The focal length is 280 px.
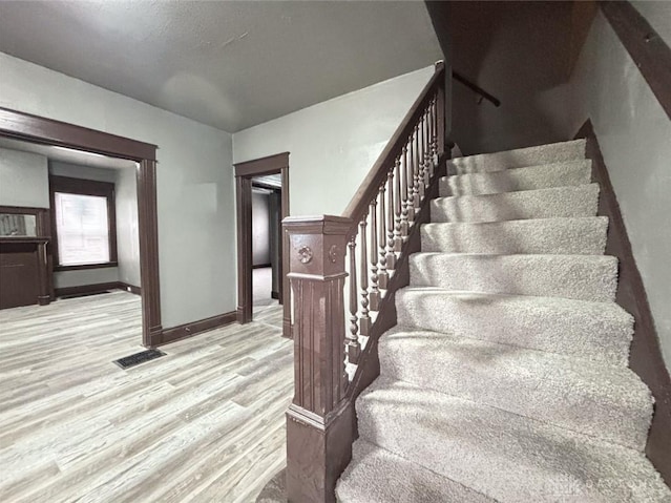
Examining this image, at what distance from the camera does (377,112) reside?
251 cm

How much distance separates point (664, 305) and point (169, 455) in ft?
7.20

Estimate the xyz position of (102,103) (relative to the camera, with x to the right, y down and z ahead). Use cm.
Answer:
(-210, -133, 254)

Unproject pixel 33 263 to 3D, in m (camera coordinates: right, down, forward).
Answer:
(-5.07, 0.20, 4.73)

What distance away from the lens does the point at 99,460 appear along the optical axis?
145cm

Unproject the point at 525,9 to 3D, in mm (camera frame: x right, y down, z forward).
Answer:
(2056, -2614, 3071)

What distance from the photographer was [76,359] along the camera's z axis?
2632 millimetres

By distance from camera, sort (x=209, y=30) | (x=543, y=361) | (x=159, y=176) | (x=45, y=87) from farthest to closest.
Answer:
(x=159, y=176) → (x=45, y=87) → (x=209, y=30) → (x=543, y=361)

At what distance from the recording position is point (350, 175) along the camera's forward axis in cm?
269

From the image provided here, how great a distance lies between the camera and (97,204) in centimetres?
600

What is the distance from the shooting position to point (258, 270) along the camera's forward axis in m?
8.98

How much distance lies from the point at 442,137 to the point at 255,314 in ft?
10.9

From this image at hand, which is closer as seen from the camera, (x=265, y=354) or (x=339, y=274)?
(x=339, y=274)

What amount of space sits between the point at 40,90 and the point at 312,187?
227 cm

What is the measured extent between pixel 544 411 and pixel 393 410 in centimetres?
53

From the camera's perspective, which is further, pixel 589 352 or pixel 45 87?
pixel 45 87

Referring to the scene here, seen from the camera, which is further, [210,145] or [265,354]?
[210,145]

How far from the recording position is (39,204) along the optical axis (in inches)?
191

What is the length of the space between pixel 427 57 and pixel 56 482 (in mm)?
3335

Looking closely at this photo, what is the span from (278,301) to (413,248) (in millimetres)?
3625

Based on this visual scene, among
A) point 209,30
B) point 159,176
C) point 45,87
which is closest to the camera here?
point 209,30

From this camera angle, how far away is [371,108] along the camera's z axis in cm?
254

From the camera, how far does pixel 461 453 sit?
975 millimetres
